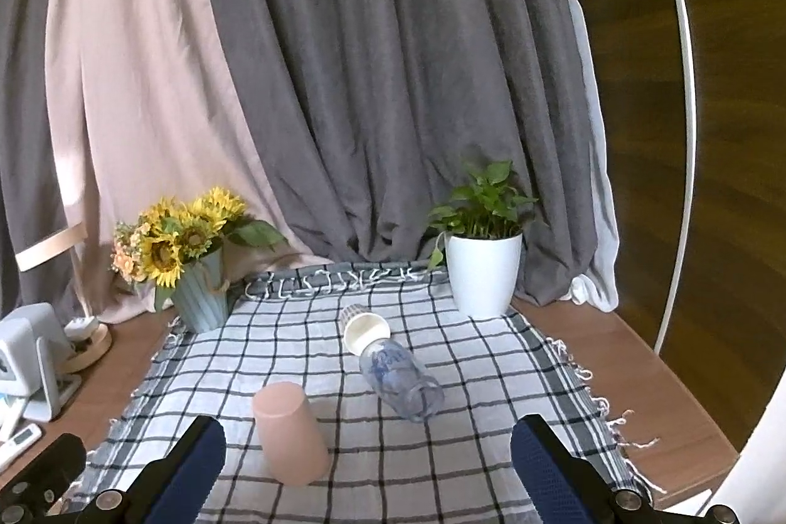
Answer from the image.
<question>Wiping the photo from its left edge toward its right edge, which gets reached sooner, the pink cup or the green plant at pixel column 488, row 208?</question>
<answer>the pink cup</answer>
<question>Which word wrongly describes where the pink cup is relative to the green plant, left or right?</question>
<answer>right</answer>
